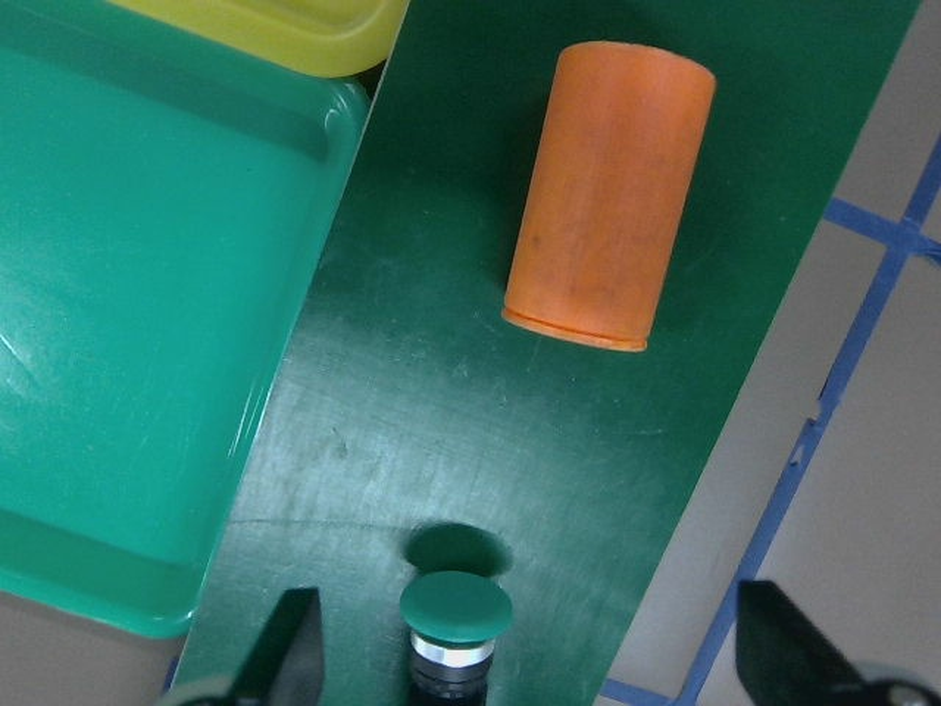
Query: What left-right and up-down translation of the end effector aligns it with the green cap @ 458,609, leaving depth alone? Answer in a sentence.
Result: Shift it 1.7 centimetres left and 3.4 centimetres down.
